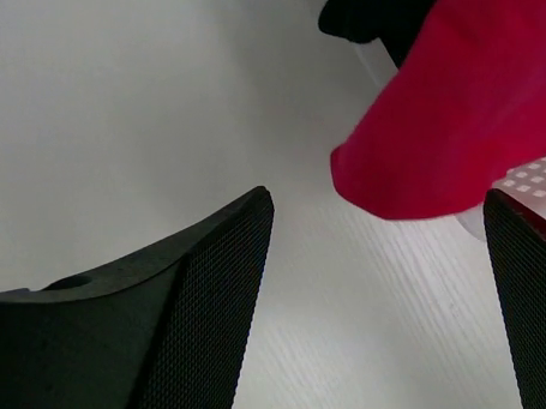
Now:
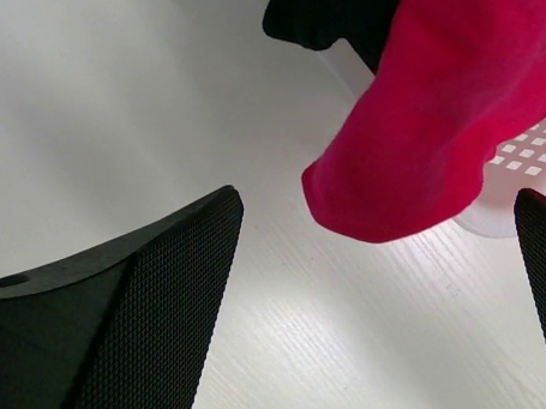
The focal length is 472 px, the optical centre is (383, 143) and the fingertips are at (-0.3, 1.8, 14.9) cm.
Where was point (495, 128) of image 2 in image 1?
[506, 141]
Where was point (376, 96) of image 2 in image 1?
[399, 85]
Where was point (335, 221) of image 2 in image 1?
[353, 193]
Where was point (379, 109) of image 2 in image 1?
[403, 97]
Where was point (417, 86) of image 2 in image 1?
[437, 80]
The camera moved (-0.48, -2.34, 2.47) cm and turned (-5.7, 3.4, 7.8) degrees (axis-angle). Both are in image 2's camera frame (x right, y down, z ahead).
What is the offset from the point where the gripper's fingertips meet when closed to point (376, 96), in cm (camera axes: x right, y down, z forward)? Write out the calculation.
Same point in image 1: (399, 85)
Lens distortion: small
Corrected for the turn = (399, 85) rotated by (5.7, -3.4, -7.8) degrees = (360, 37)
Parallax in y = 37 - 96 = -59 px
Pixels from centre = 37 - 143 = -106 px
Depth = (focal length · move down - pixels from centre · move ahead) / parallax = (472 · (-2.34) - (-106) · 2.47) / (-59) = (-1104.48 - (-261.82)) / (-59) = -842.66 / (-59) = 14.3 cm
Right of the camera = (x - centre x) · depth / focal length = (376 - 383) · 14.3 / 472 = -0.2 cm
Down from the camera = (y - centre y) · depth / focal length = (96 - 143) · 14.3 / 472 = -1.4 cm
Offset = (right, down, depth) - fingertips = (-0.2, -1.4, 14.3) - (-0.3, 1.8, 14.9) = (0.1, -3.2, -0.6) cm
Would the fingertips close on that exact spot? no
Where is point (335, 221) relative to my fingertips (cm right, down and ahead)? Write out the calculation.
Same point in image 1: (353, 193)
Lens distortion: small
Corrected for the turn = (353, 193) rotated by (5.7, -3.4, -7.8) degrees = (329, 152)
Parallax in y = 152 - 221 = -69 px
Pixels from centre = 152 - 143 = 9 px
Depth = (focal length · move down - pixels from centre · move ahead) / parallax = (472 · (-2.34) - 9 · 2.47) / (-69) = (-1104.48 - 22.23) / (-69) = -1126.71 / (-69) = 16.3 cm
Right of the camera = (x - centre x) · depth / focal length = (335 - 383) · 16.3 / 472 = -1.7 cm
Down from the camera = (y - centre y) · depth / focal length = (221 - 143) · 16.3 / 472 = 2.7 cm
Offset = (right, down, depth) - fingertips = (-1.7, 2.7, 16.3) - (-0.3, 1.8, 14.9) = (-1.4, 0.9, 1.4) cm
Would the fingertips close on that exact spot? maybe
